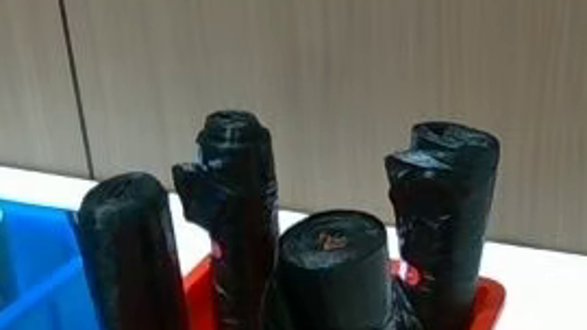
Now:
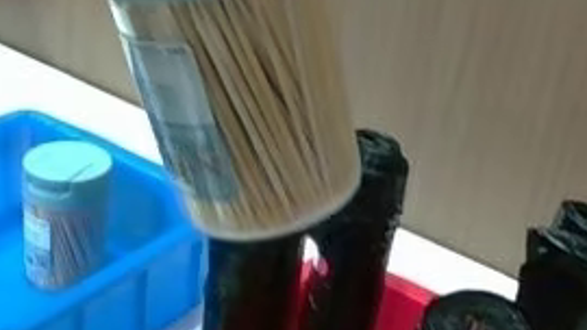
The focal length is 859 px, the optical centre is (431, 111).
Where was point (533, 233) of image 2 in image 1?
[391, 159]
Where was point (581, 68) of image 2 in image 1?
[433, 16]
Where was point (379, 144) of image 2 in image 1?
[236, 119]
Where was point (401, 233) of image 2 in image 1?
hidden
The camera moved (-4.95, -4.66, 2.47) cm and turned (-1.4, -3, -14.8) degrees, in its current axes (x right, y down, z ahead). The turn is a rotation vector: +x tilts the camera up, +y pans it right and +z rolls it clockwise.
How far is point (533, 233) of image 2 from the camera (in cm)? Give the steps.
Match in image 1: (391, 159)
Lens distortion: small
Without the rotation = (391, 159) rotated by (1.4, 3, 14.8) degrees = (427, 132)
Parallax in x = 427 - 533 = -106 px
Pixels from centre = 427 - 431 = -4 px
Depth = (focal length * move right - pixels from centre * move ahead) / parallax = (859 * (-4.95) - (-4) * 2.47) / (-106) = (-4252.05 - (-9.88)) / (-106) = -4242.17 / (-106) = 40.0 cm
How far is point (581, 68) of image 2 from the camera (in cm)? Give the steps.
Match in image 1: (433, 16)
Lens distortion: small
Without the rotation = (433, 16) rotated by (1.4, 3, 14.8) degrees = (505, 4)
Parallax in x = 505 - 581 = -76 px
Pixels from centre = 505 - 431 = 74 px
Depth = (focal length * move right - pixels from centre * move ahead) / parallax = (859 * (-4.95) - 74 * 2.47) / (-76) = (-4252.05 - 182.78) / (-76) = -4434.83 / (-76) = 58.4 cm
